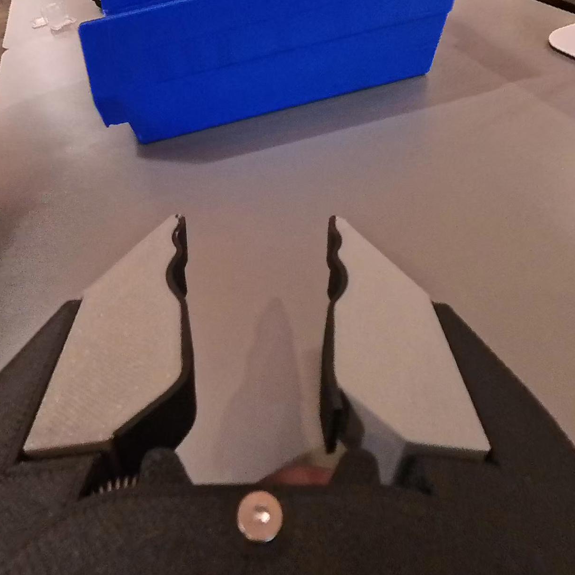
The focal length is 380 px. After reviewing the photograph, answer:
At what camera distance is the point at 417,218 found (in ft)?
0.797

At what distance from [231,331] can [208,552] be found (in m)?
0.160

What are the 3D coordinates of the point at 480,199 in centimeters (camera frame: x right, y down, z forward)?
(12.1, -5.9, 24.8)

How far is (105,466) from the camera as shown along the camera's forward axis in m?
0.062

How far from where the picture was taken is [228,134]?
310mm

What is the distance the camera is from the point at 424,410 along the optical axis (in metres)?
0.072

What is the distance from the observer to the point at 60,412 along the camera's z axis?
0.066m

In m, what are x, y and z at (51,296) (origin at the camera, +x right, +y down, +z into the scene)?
(-0.149, 0.004, 0.228)

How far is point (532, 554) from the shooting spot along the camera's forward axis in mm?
56

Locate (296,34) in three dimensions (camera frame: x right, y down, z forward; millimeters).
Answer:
(6, -189, 265)

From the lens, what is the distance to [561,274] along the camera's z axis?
214 millimetres

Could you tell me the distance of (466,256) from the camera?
0.735 feet

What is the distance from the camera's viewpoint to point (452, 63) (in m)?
0.343
